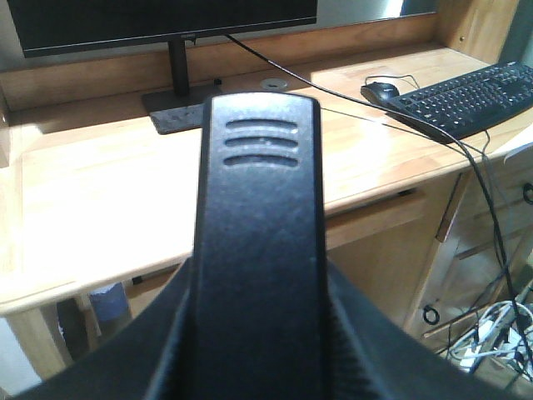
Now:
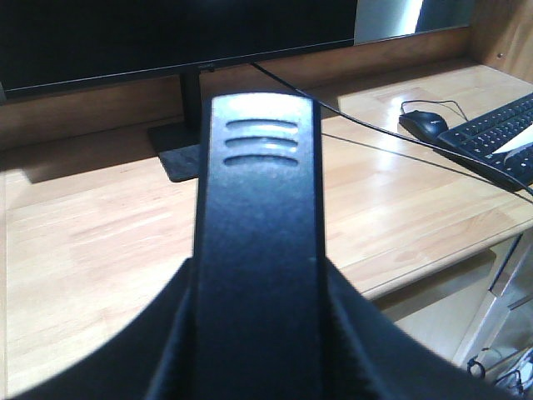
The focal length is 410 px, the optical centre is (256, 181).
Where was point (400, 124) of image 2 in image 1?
[360, 93]
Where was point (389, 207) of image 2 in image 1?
[337, 154]
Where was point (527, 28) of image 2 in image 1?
[484, 13]
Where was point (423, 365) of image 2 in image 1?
on the gripper
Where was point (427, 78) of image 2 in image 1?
[394, 58]
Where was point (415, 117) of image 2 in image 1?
[373, 86]
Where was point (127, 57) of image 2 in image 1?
[121, 26]
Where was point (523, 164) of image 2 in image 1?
[456, 122]
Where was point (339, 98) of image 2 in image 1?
[312, 73]
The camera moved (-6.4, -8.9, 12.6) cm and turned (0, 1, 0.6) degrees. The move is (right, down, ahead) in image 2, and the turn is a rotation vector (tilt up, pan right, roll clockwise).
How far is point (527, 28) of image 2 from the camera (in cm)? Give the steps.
Same point in image 1: (484, 13)
Lens distortion: small
Corrected for the turn = (484, 13) rotated by (0, -1, -0.6) degrees = (473, 12)
Parallax in x = 473 - 527 = -54 px
Pixels from centre = 473 - 256 = 217 px
Depth = (focal length * move right - pixels from centre * move ahead) / parallax = (410 * (-6.4) - 217 * 12.6) / (-54) = (-2624 - 2734.2) / (-54) = -5358.2 / (-54) = 99.2 cm
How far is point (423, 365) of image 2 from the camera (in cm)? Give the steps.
Same point in image 1: it moves with the camera, so can't triangulate
Estimated depth: about 7.1 cm
